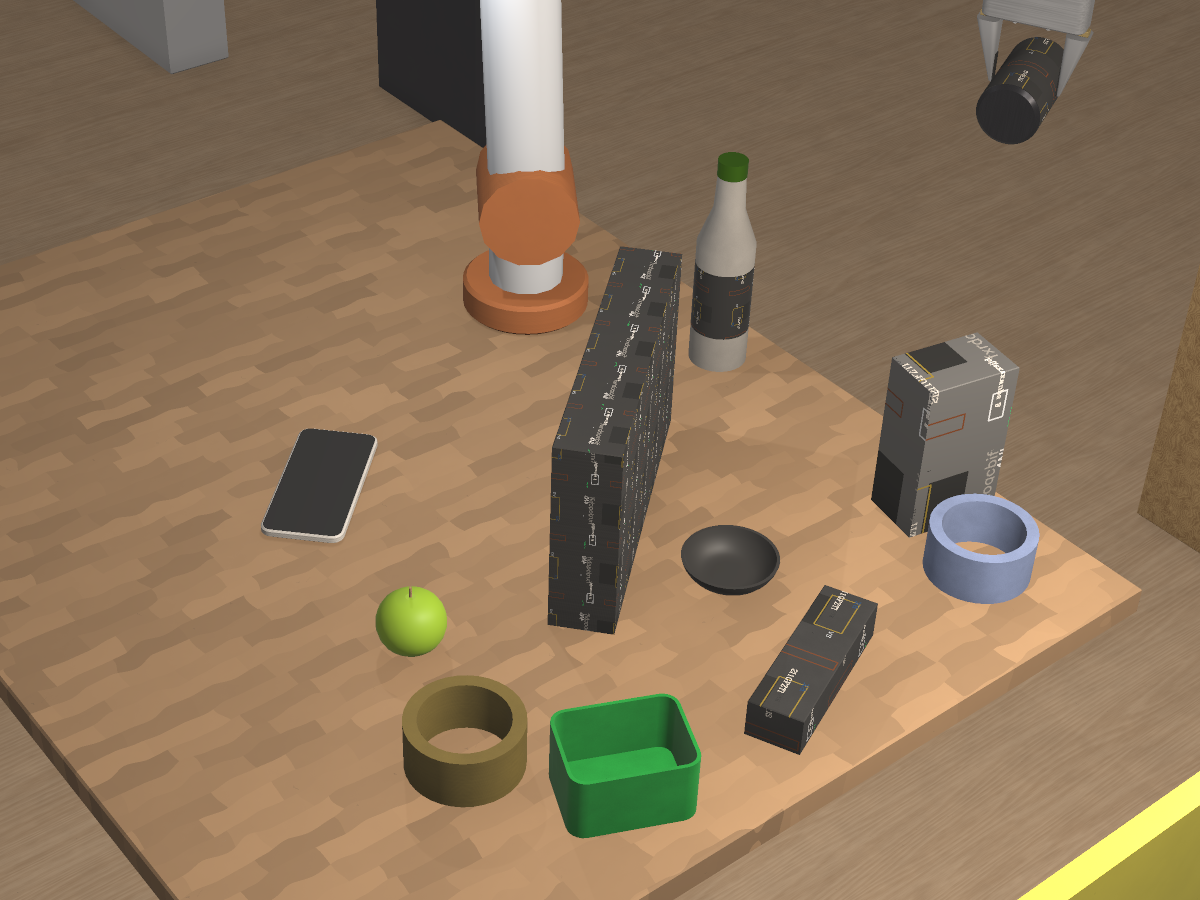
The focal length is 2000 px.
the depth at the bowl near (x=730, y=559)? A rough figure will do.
Approximately 1.8 m.
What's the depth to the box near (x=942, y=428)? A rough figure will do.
Approximately 1.8 m.
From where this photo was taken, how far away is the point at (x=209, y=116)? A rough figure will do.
Approximately 4.1 m.
